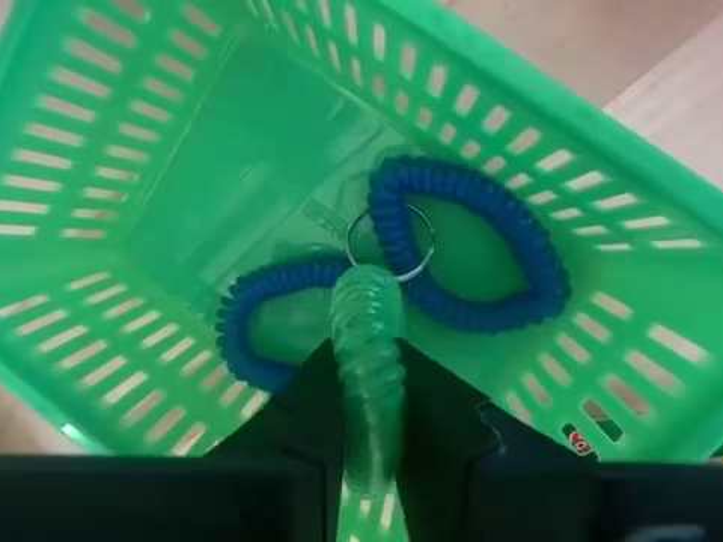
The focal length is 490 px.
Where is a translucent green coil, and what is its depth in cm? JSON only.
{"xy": [368, 362], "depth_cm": 8.8}
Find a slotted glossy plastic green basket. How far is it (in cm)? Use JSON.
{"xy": [131, 179], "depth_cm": 14.7}
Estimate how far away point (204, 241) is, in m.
0.15
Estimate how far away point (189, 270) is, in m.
0.15
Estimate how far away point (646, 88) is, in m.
0.12
